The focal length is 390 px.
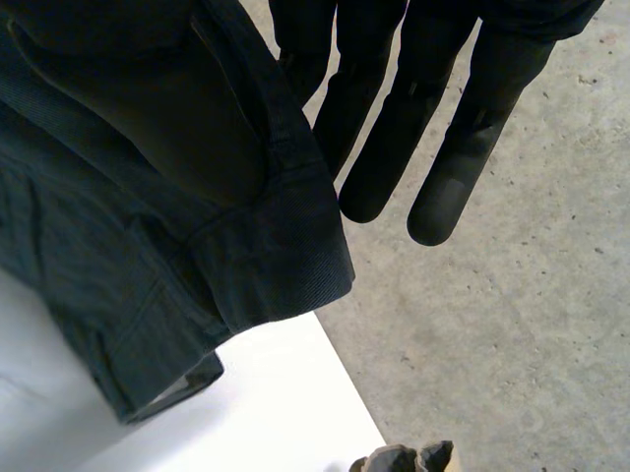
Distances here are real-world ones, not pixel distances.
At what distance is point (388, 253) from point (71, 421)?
1.689 feet

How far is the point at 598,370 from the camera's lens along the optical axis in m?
0.554

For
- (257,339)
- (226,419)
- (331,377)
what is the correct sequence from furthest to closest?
(331,377)
(257,339)
(226,419)

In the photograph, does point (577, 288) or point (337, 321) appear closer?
point (577, 288)

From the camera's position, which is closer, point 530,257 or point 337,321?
point 530,257

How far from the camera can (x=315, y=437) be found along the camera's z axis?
0.513m

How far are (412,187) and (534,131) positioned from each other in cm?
20.0

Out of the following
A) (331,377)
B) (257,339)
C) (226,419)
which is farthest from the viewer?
(331,377)

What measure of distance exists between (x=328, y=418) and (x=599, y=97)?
614mm

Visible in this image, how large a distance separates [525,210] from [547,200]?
3.5 centimetres

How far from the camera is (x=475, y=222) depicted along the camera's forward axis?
0.624m

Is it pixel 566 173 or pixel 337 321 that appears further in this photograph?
pixel 337 321

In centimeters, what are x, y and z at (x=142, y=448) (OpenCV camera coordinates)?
(-13.9, 17.8, 31.5)

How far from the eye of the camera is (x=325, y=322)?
2.378 ft

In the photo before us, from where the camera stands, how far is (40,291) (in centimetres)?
31.1

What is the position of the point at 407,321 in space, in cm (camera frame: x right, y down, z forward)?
(16.3, 15.1, 66.4)

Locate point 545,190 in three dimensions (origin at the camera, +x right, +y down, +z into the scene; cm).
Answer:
(35.6, -6.5, 58.5)

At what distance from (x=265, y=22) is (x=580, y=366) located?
82.5 cm

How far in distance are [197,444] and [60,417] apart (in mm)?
127

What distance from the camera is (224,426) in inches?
15.67

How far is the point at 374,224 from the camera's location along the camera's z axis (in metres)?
0.691

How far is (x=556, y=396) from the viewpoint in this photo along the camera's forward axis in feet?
1.883

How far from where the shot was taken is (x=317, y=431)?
526mm
